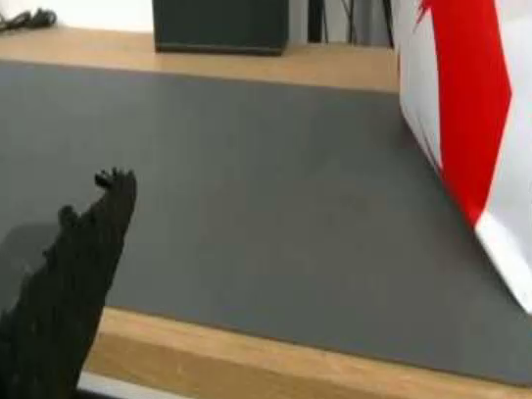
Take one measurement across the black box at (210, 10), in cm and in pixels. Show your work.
True span ≈ 20.5 cm
Endpoints: (153, 10), (287, 10)
Span in the image = 287 - 153 = 134 px
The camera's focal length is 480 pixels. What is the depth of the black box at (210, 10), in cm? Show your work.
Distance = focal length · true span / span in the image = 480 · 20.5 / 134 = 73.4 cm
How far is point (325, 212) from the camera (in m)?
0.341
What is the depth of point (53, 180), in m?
0.378
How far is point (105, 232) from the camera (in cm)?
10.7
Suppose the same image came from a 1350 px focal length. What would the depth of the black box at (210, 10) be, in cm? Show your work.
Distance = focal length · true span / span in the image = 1350 · 20.5 / 134 = 206.5 cm
